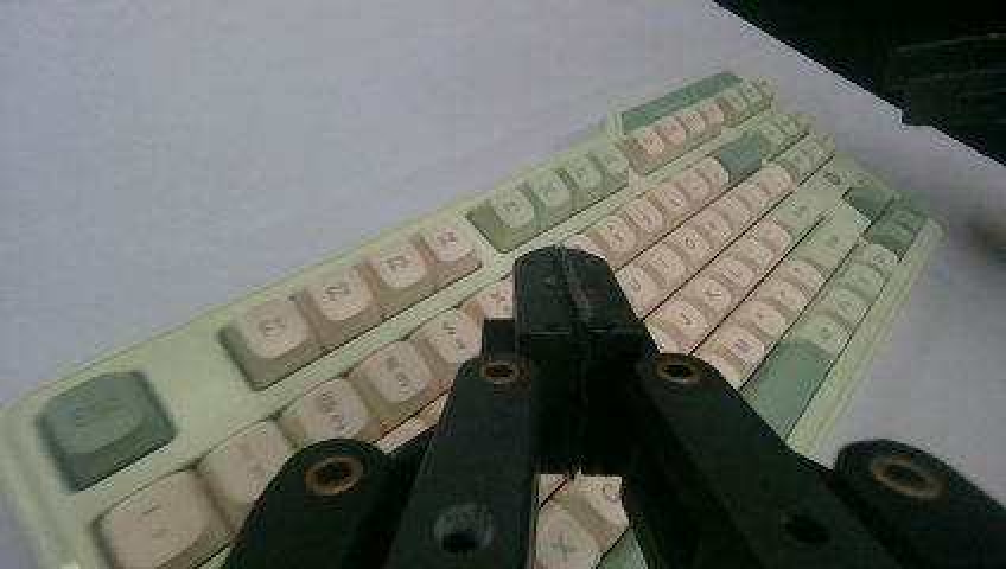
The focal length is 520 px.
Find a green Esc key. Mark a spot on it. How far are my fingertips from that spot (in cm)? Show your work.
Where the fingertips would meet: pixel (548, 294), depth ≈ 11.2 cm
Green Esc key: pixel (105, 425), depth ≈ 10.4 cm
Forward = object depth − fingertip depth = 10.4 − 11.2 = -0.8 cm
Right of the fingertips ≈ -9.1 cm
Down from the fingertips ≈ 2.7 cm
Total distance = √(forward² + right² + down²) = √((-0.8)² + (-9.1)² + 2.7²) = 9.5 cm
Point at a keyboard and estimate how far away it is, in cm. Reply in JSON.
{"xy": [762, 245], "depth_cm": 20.8}
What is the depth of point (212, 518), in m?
0.101
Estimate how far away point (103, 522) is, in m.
0.097
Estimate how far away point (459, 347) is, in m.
0.139
